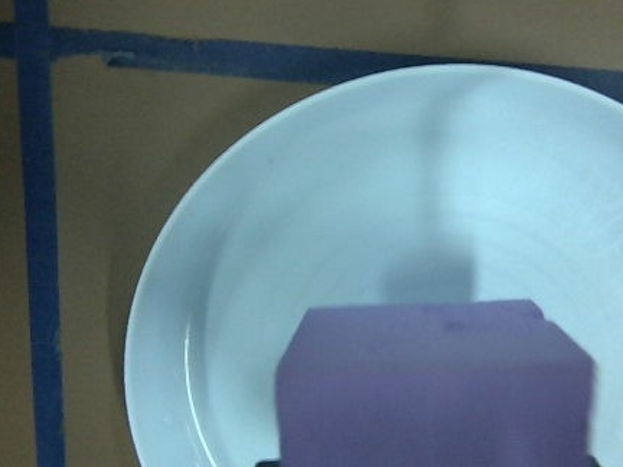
Is the pale blue plate @ (457, 234) nearer the camera than the purple block @ (436, 436) is? Yes or no? No.
How far is the surface at (38, 137) from where the picture was taken? 21.3 centimeters.
What's the distance from my viewpoint to the surface at (74, 12)? 19.9 centimeters.
Tell me the distance between the camera and the surface at (380, 188). 20.1 centimeters.
distance the purple block @ (436, 436) and the pale blue plate @ (457, 234) 8.6 centimeters.
